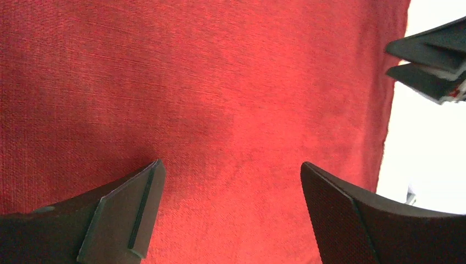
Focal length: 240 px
Prompt: How much reach is still needed along the approach axis to get level with the red cloth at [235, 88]?
Response: The red cloth is 6.5 centimeters ahead.

Prompt: How far do the fingertips need to slide left or right to match up with the red cloth?
Response: Close to 0.3 centimeters to the right.

